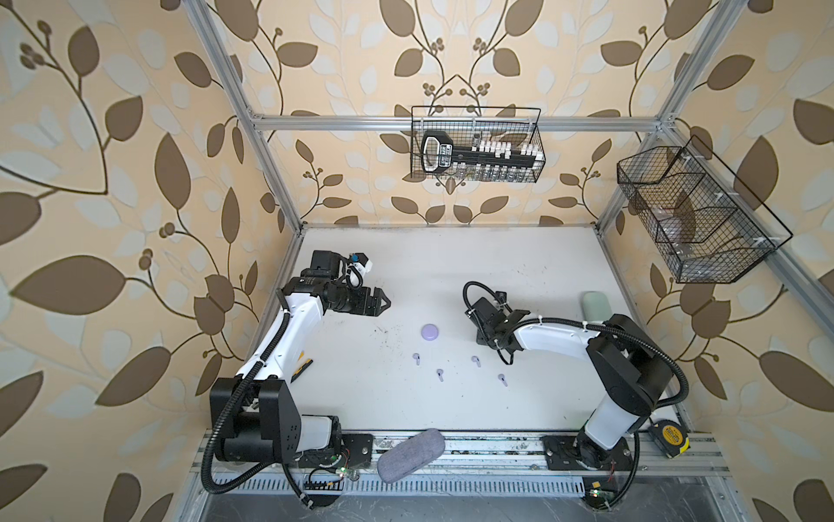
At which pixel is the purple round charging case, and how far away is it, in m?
(429, 332), 0.941 m
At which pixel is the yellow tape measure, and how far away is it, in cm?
(673, 439), 74.3 cm
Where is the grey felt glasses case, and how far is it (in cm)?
(424, 446), 72.8 cm
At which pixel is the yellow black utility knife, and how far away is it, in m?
(310, 361), 0.892 m
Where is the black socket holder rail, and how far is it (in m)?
(440, 153), 0.849 m
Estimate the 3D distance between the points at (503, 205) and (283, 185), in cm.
79.2
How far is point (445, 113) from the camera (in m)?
0.928
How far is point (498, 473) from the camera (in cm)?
72.9
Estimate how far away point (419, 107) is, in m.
0.895
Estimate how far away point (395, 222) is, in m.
1.251
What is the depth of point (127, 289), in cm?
58.0
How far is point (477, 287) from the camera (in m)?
0.811
